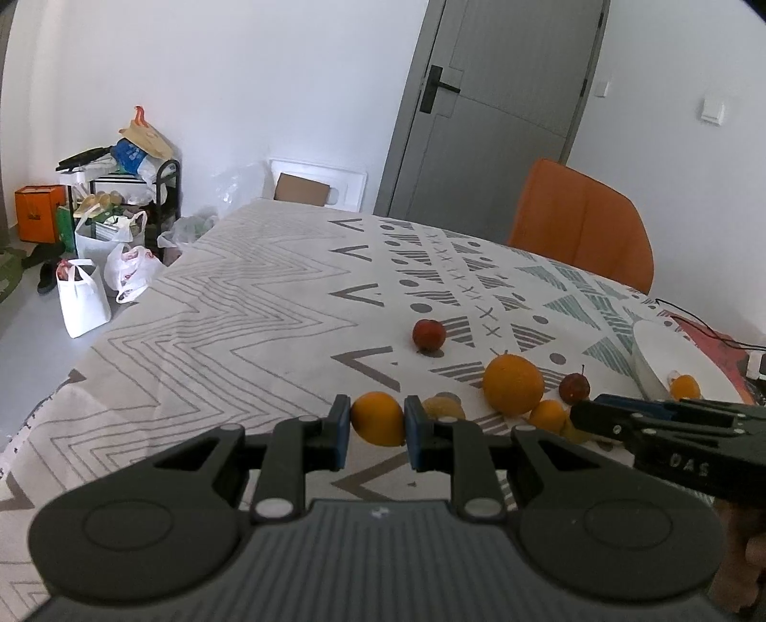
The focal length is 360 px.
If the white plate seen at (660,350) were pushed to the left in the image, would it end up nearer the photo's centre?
yes

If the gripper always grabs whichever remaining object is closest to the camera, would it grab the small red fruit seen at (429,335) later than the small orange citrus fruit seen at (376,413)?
yes

